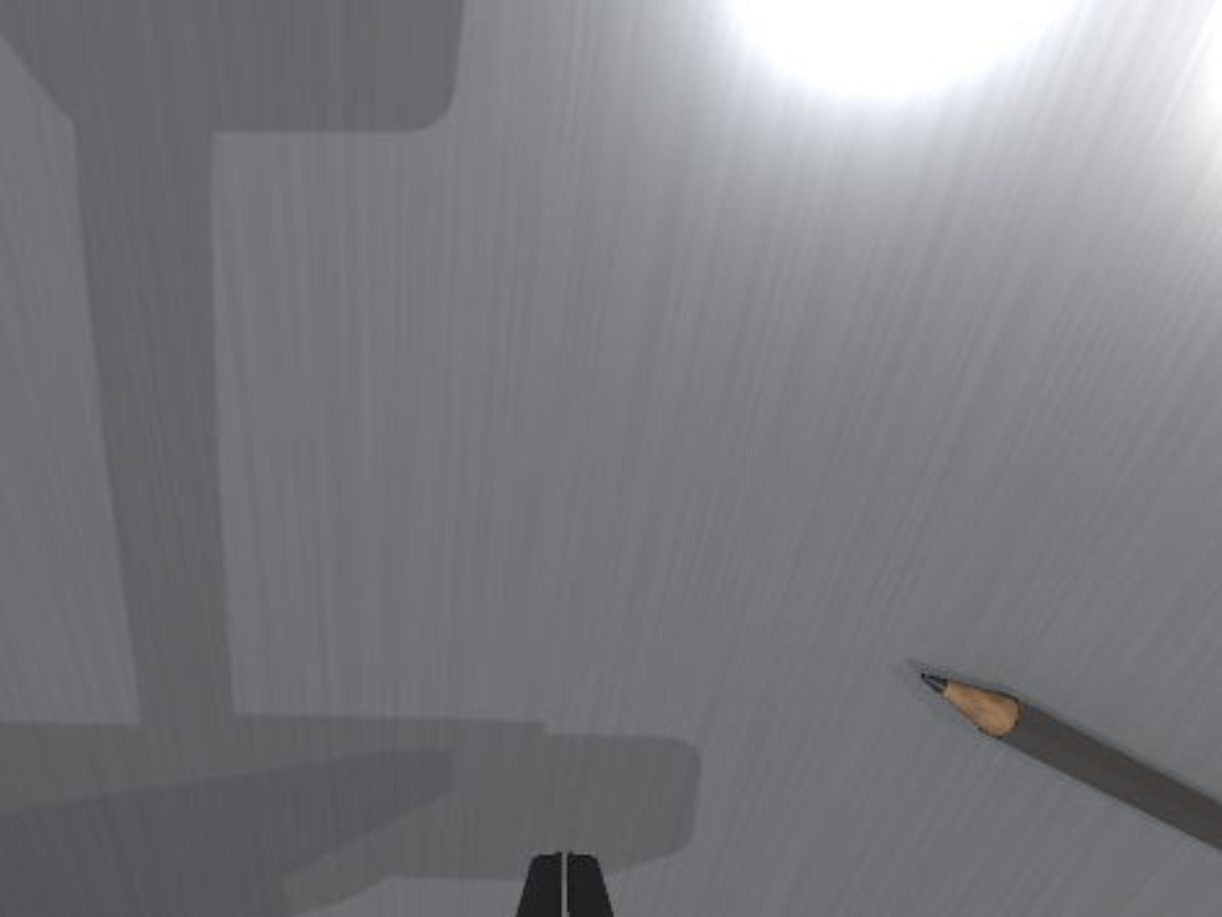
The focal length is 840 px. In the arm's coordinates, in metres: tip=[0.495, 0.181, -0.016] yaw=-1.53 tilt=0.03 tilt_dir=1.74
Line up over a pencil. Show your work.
Pencil: at (1086, 757)
Where the gripper would land: (569, 728)
Gap right in the picture: about 0.088 m
Gap up in the picture: about 0.004 m
Picture right, in the arm's axes = (cos(yaw), sin(yaw)) = (cos(-1.53), sin(-1.53)) = (0.041, -0.999)
Picture up, in the arm's axes = (-sin(yaw), cos(yaw)) = (0.999, 0.041)
Move = gap right * picture right + gap up * picture up = 0.088 * (0.041, -0.999) + 0.004 * (0.999, 0.041) = (0.008, -0.088) m
New position = tip + move = (0.495, 0.181) + (0.008, -0.088) = (0.503, 0.093) m
Length of the move = sqrt(0.008^2 + (-0.088)^2) = 0.088 m
Lined up to begin with (within 0.02 m)? 0.088 >= 0.02, so no
